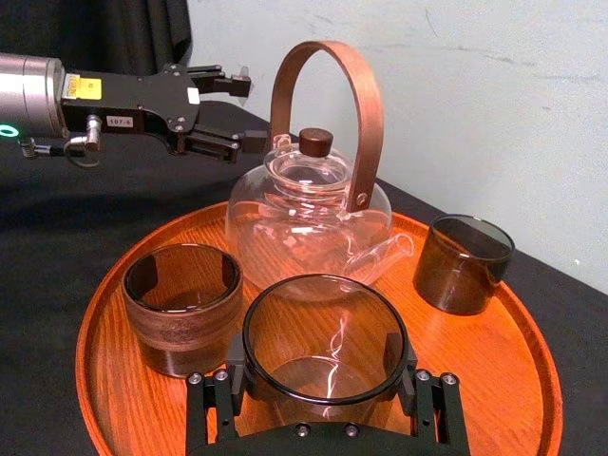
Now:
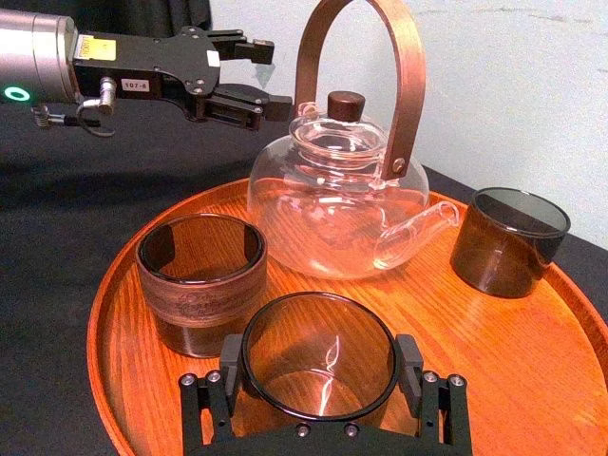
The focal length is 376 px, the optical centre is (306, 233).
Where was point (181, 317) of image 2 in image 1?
[164, 342]
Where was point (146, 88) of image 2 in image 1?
[130, 124]
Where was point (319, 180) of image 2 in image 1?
[291, 212]
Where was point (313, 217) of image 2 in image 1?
[286, 244]
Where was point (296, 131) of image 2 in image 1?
[271, 164]
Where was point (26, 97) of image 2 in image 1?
[14, 133]
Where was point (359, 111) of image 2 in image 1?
[327, 148]
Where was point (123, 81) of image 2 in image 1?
[109, 118]
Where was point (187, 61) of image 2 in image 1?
[169, 99]
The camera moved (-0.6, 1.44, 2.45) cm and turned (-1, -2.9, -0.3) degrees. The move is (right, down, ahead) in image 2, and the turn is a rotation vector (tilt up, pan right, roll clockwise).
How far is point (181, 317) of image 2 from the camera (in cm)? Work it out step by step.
Match in image 1: (164, 342)
Lens distortion: small
With the camera's turn undone = (164, 342) rotated by (1, 2.9, 0.3) degrees = (185, 332)
Parallax in y = 332 - 317 = 15 px
Pixels from centre = 332 - 233 = 99 px
Depth = (focal length * move down - pixels from centre * move ahead) / parallax = (376 * 1.44 - 99 * 2.45) / 15 = (541.44 - 242.55) / 15 = 298.89 / 15 = 19.9 cm
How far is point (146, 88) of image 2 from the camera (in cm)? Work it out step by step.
Match in image 1: (130, 124)
Lens distortion: small
With the camera's turn undone = (130, 124) rotated by (1, 2.9, 0.3) degrees = (152, 118)
Parallax in y = 118 - 88 = 30 px
Pixels from centre = 118 - 233 = -115 px
Depth = (focal length * move down - pixels from centre * move ahead) / parallax = (376 * 1.44 - (-115) * 2.45) / 30 = (541.44 - (-281.75)) / 30 = 823.19 / 30 = 27.4 cm
